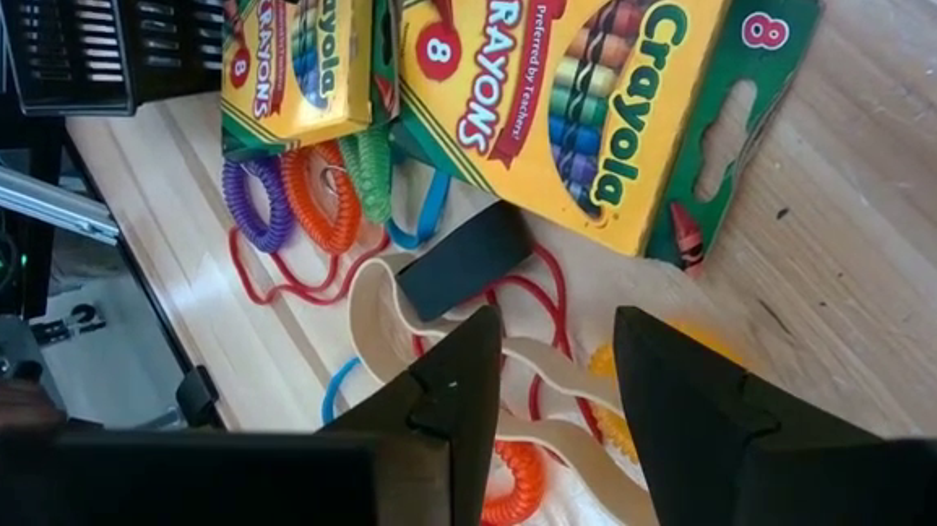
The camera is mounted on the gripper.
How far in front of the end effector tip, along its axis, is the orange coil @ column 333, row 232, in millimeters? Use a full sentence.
To be level with the orange coil @ column 333, row 232, the gripper must still advance 110 mm.

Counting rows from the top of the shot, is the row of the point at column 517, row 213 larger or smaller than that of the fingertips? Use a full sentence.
The row number is smaller for the point at column 517, row 213.

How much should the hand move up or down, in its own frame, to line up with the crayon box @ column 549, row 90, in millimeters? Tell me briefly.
The gripper should go 43 mm up.

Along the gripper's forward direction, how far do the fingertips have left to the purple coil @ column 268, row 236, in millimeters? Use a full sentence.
Looking down the gripper's axis, the fingertips are behind the purple coil @ column 268, row 236 by 142 mm.

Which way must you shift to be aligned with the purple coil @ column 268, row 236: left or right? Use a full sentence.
Horizontally, the purple coil @ column 268, row 236 is offset from the gripper to the left.

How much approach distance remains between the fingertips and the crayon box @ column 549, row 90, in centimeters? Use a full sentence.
Along the gripper's pointing direction, the crayon box @ column 549, row 90 lies ahead of the fingertips by 4.8 cm.

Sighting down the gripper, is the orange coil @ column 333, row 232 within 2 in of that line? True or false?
False

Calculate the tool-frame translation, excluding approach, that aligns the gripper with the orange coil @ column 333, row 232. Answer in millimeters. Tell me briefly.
It's 84 mm to the left and 20 mm down.

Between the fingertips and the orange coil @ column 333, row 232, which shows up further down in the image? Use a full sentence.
The fingertips are further down in the image.

